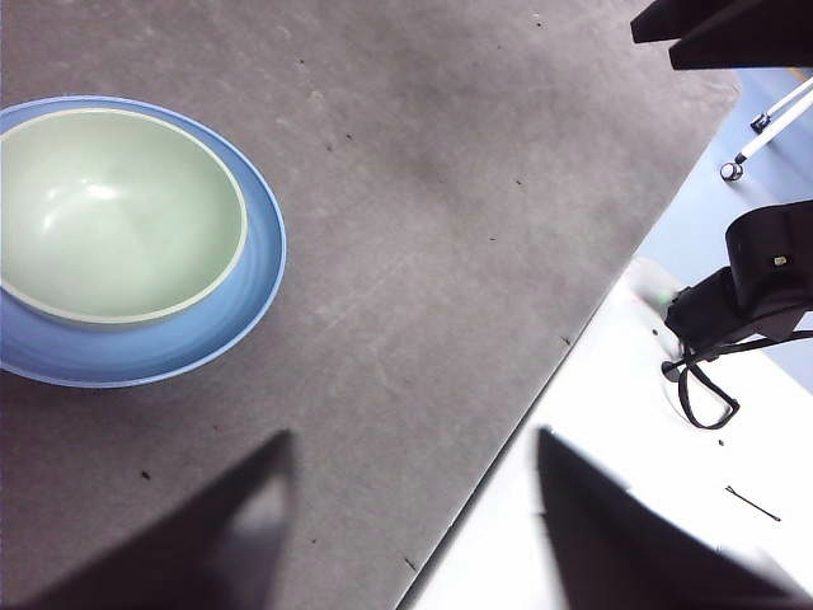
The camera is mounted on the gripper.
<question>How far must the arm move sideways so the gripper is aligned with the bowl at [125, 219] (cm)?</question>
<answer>left by 17.1 centimetres</answer>
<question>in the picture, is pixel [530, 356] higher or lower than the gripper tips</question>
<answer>higher</answer>
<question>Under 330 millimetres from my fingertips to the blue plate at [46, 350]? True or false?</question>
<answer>true</answer>
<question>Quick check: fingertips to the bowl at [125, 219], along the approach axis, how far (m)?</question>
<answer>roughly 0.231 metres</answer>
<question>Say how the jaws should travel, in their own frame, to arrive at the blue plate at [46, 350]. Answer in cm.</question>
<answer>left by 18.3 centimetres, down by 4.9 centimetres and forward by 15.4 centimetres</answer>
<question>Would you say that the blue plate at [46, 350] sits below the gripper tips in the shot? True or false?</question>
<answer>false</answer>
